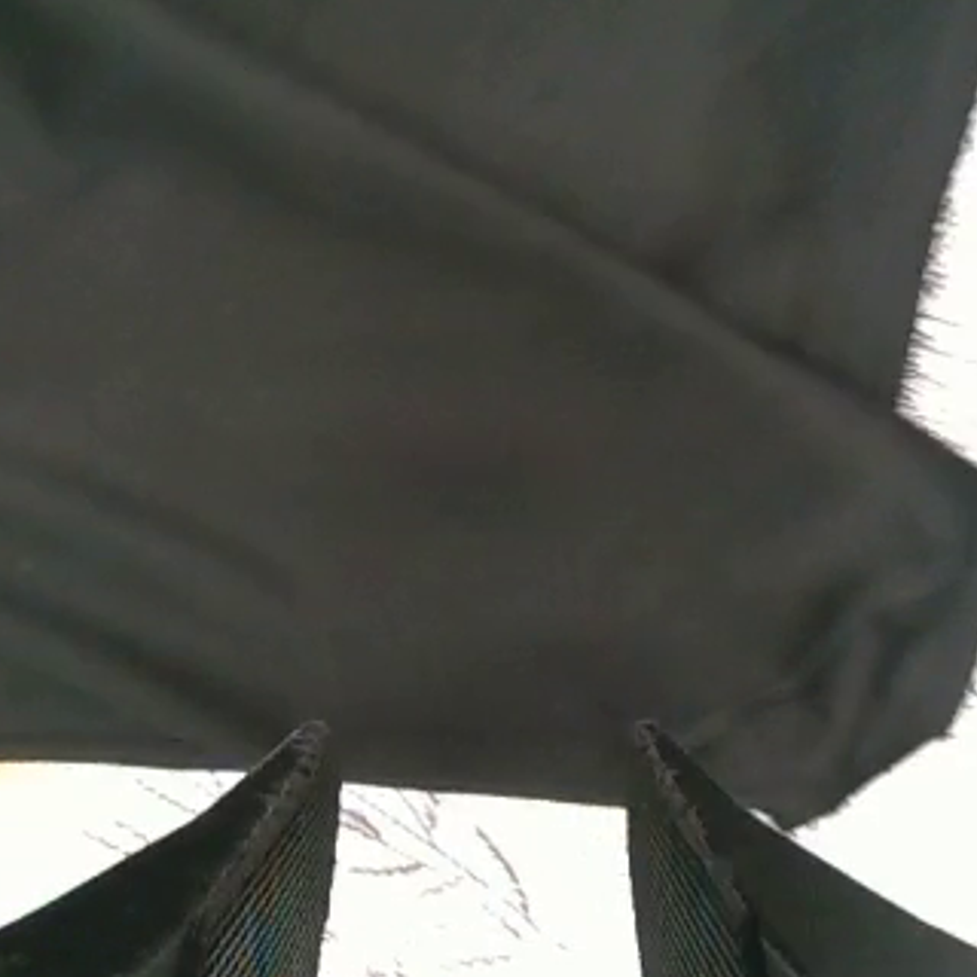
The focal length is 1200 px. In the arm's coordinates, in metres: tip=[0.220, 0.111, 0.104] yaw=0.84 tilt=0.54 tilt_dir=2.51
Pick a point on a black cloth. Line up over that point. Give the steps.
Black cloth: pixel (117, 306)
Going straight down, the gripper lands at: (513, 538)
Error right in the picture: about -0.075 m
Error up in the picture: about 0.044 m
Picture right, in the arm's axes = (cos(yaw), sin(yaw)) = (cos(0.84), sin(0.84)) = (0.667, 0.745)
Picture up, in the arm's axes = (-sin(yaw), cos(yaw)) = (-0.745, 0.667)
Move = error right * picture right + error up * picture up = -0.075 * (0.667, 0.745) + 0.044 * (-0.745, 0.667) = (-0.083, -0.027) m
New position = tip + move = (0.220, 0.111) + (-0.083, -0.027) = (0.137, 0.084) m
Length of the move = sqrt((-0.083)^2 + (-0.027)^2) = 0.087 m
Lined up already (within 0.02 m)? 0.087 >= 0.02, so no
